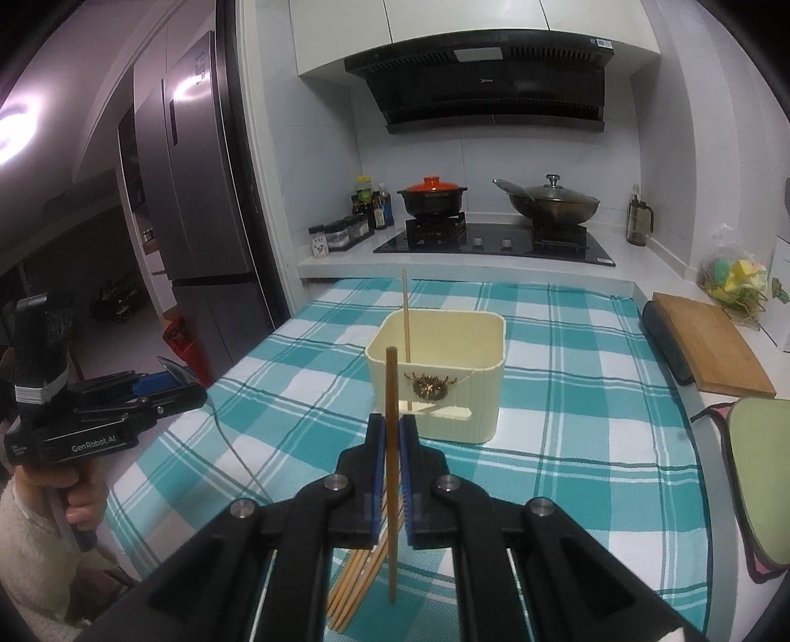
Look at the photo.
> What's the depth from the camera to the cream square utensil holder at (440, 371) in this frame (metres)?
About 0.316 m
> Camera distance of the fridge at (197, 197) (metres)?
About 0.936 m
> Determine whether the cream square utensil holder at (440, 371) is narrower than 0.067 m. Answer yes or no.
No
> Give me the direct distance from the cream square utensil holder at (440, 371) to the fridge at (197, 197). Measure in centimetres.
About 119.5 cm
